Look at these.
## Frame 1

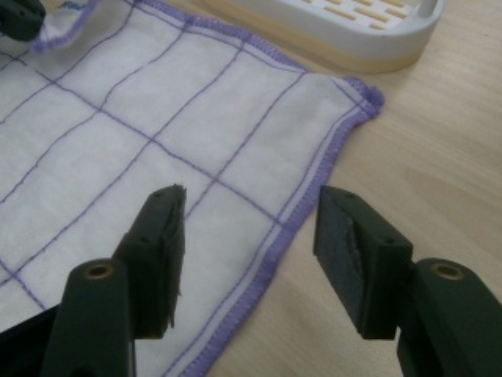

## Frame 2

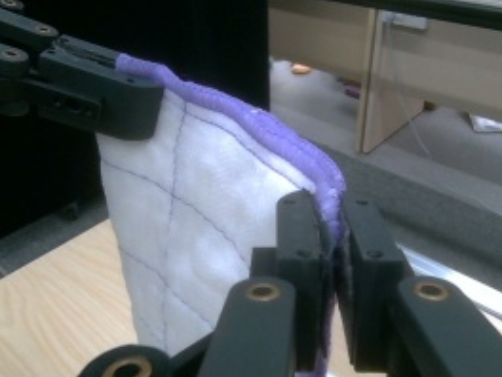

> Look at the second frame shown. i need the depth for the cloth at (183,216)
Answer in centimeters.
15.5 centimetres or so.
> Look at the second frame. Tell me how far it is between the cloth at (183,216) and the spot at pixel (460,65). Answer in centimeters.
Roughly 152.1 centimetres.
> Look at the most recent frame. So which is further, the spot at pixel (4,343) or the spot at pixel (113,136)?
The spot at pixel (4,343) is more distant.
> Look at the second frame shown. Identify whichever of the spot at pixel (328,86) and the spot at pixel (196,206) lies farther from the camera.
The spot at pixel (328,86) is the farther one.
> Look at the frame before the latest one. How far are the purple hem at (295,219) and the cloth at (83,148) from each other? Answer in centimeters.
Best guess: 12.0 centimetres.
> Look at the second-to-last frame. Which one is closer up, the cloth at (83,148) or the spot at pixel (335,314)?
The spot at pixel (335,314), by the look of it.
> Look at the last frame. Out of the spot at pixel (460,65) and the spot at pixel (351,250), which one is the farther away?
That's the spot at pixel (460,65).
